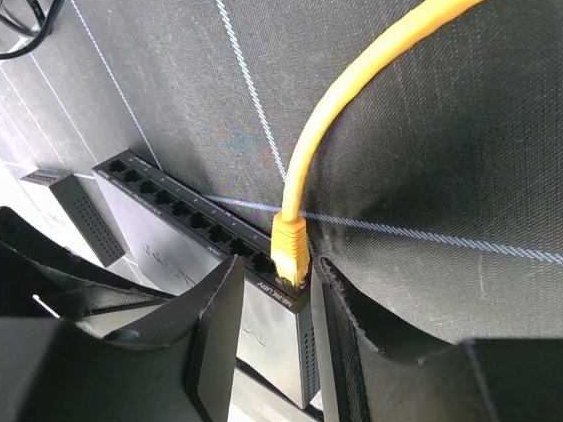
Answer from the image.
Can you see whether the surface at (368, 246) or the surface at (36, 149) is farther from the camera?
the surface at (36, 149)
Distance of the surface at (368, 246) relative to the surface at (342, 292)?
about 3.9 centimeters
What's the 3D distance the surface at (316, 6) to the surface at (341, 417)?
about 9.7 centimeters
In this picture, how far from the camera is the surface at (341, 417)?
about 8.0 centimeters
is the surface at (128, 18) nearer to camera compared to the surface at (342, 292)
Return a boolean.
false
Distance, the surface at (128, 18) to the surface at (36, 149)?
about 33.8 centimeters
What depth does the camera see the surface at (316, 6) at?
about 10.0 centimeters
